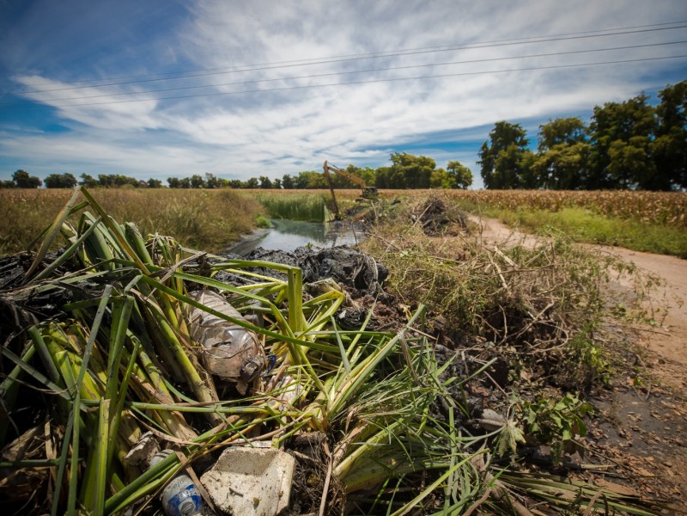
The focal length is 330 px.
Looking at the plastic bottle at (225, 340) and pixel (587, 371), the camera sits closer to the plastic bottle at (225, 340).
The distance between the lens and pixel (0, 300) is 69 centimeters.
The plastic bottle at (225, 340) and pixel (309, 427) sit about 28 centimeters from each other.
